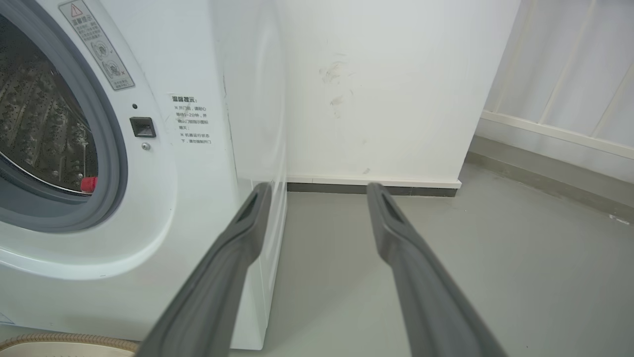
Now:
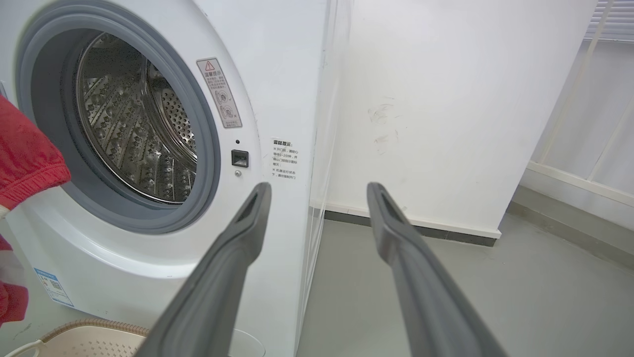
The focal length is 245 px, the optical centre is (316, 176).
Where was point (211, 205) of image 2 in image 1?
[126, 189]
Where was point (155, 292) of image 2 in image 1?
[93, 295]
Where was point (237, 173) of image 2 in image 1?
[145, 146]
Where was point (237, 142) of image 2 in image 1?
[134, 106]
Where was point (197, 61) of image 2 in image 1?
[59, 6]
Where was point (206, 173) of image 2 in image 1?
[108, 151]
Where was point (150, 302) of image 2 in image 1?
[92, 306]
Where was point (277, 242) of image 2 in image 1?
[209, 221]
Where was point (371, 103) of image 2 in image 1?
[320, 62]
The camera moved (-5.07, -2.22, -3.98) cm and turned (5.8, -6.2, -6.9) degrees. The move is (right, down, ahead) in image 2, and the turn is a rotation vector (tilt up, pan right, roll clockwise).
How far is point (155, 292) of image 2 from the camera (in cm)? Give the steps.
Same point in image 1: (93, 295)
Lens distortion: too large to triangulate
Depth: about 45.2 cm
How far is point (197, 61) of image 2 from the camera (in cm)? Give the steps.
Same point in image 1: (59, 6)
Lens distortion: too large to triangulate
Depth: about 28.1 cm
